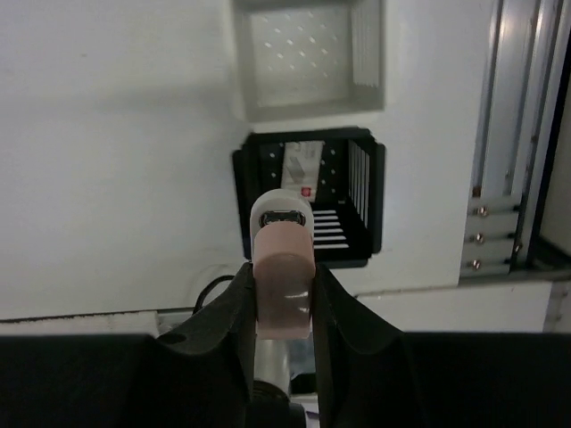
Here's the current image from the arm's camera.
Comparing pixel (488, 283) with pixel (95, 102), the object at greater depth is pixel (488, 283).
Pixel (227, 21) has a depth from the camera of 16.8 cm.
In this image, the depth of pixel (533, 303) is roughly 35.6 cm.
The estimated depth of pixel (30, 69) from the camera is 27.2 cm.
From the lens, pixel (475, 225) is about 34.6 cm away.
